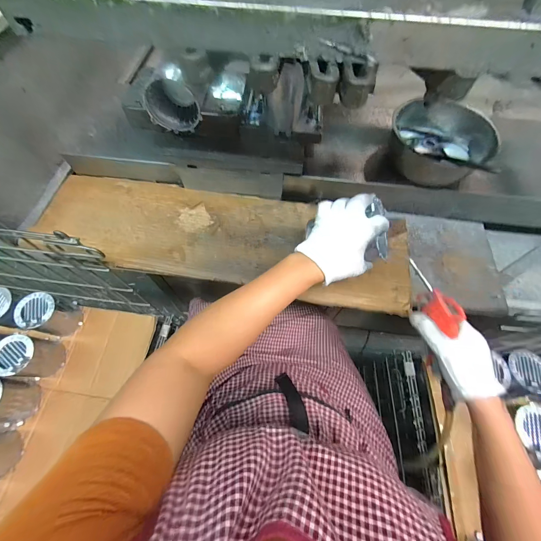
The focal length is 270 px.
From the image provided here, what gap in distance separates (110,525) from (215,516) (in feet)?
0.22

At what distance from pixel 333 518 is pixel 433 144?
0.61m

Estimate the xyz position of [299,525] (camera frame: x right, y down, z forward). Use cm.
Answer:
(2.0, 17.3, 18.2)

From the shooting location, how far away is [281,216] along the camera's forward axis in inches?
21.67

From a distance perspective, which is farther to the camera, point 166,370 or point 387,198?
point 387,198

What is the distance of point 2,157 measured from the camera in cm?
50.3

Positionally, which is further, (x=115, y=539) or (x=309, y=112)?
(x=309, y=112)

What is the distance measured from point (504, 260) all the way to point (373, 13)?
1.980 ft

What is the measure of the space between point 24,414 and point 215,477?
703 mm

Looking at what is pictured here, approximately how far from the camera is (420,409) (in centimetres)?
67.1

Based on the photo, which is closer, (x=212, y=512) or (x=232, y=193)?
(x=212, y=512)

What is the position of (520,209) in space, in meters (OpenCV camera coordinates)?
(0.561, -0.137, 0.602)

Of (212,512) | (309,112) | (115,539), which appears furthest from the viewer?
(309,112)

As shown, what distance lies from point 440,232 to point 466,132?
201 mm

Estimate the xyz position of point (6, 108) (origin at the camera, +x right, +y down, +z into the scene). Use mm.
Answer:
(-487, -299, 495)

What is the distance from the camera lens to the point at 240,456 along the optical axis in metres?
0.24

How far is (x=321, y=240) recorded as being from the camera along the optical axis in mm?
381

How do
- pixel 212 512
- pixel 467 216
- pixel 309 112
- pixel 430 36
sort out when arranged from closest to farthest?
pixel 212 512 → pixel 430 36 → pixel 309 112 → pixel 467 216

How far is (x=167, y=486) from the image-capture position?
0.22m

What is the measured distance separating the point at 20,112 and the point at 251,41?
0.53 meters

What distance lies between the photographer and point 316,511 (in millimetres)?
195

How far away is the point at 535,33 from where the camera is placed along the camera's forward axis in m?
0.25

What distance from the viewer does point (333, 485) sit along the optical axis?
24.2cm
